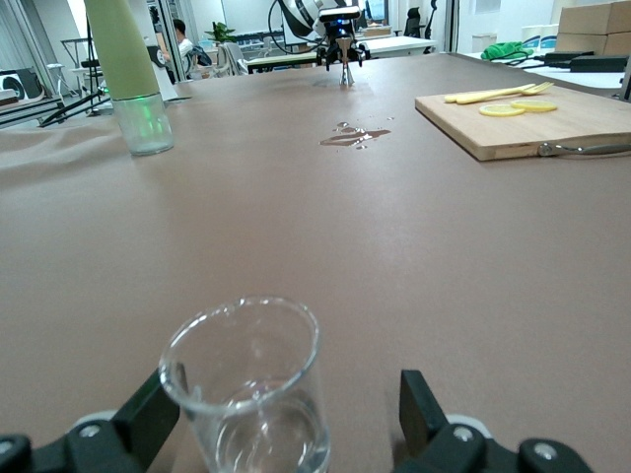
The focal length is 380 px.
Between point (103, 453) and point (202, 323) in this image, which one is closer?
point (103, 453)

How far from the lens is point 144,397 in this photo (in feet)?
0.406

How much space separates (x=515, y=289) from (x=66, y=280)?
0.298 meters

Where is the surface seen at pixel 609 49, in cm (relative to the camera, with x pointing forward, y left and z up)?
(95.0, -73.2, 47.3)

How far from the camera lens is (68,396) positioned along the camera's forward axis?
0.178 m

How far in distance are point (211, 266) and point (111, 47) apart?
16.65 inches

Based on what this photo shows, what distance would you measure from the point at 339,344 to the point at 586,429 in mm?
103

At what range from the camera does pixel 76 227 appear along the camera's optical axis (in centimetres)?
35.8

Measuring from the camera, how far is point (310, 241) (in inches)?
11.26

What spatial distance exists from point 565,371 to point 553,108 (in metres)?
0.453

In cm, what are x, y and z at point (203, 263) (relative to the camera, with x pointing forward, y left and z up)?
(27.4, 8.2, -1.8)

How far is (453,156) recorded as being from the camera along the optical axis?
0.426m

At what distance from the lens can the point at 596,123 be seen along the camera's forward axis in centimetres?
42.6

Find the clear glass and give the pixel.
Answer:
(248, 385)

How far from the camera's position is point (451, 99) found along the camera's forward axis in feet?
1.971

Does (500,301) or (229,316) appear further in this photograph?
(500,301)

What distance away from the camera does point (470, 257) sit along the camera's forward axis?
245 mm
